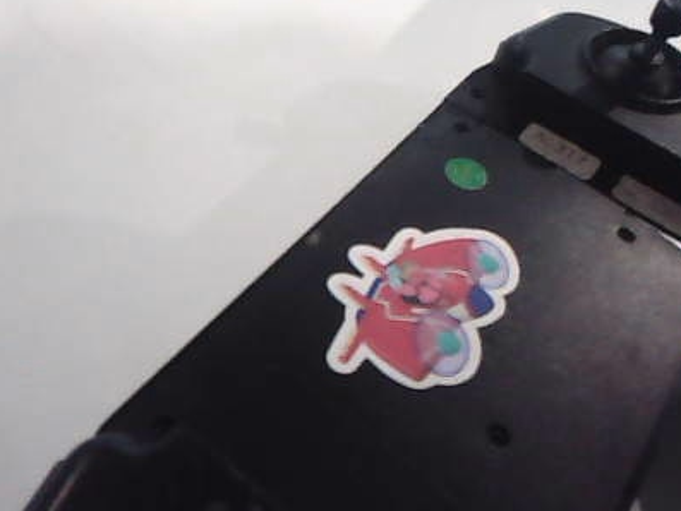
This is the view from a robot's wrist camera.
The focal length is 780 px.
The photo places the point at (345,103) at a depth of 22 centimeters.
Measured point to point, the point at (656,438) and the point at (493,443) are 3 centimeters apart.
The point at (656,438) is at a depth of 15 centimeters.
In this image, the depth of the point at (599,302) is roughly 17 centimeters.
